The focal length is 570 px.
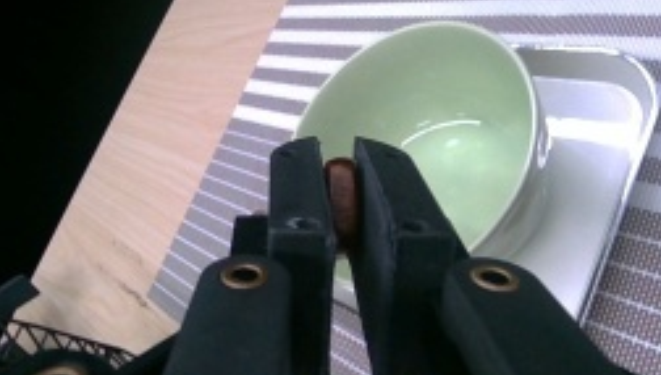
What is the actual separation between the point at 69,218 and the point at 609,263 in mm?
488

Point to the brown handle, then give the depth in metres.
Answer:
[344,195], 0.104 metres

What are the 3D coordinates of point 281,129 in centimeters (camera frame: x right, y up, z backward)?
(-3.5, 4.1, -40.0)

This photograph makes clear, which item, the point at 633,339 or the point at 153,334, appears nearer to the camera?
the point at 633,339

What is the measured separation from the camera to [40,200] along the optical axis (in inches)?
44.59

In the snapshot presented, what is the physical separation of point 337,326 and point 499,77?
154 millimetres

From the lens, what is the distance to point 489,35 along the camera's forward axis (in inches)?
9.20

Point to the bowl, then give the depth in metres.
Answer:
[436,121], 0.294 metres

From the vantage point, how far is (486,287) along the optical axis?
2.75 inches

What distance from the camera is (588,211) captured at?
252 millimetres

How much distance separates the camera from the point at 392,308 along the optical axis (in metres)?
0.079

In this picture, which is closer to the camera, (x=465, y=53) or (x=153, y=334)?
(x=465, y=53)

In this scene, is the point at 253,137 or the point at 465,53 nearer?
the point at 465,53

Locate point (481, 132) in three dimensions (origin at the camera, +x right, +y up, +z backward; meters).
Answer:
(0.072, 0.027, -0.284)

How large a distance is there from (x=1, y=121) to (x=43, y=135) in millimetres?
85

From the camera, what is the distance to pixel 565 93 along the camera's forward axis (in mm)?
278

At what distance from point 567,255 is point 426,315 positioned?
0.633 feet

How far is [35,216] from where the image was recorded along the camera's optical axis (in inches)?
44.54

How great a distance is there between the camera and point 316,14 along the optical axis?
1.396 feet
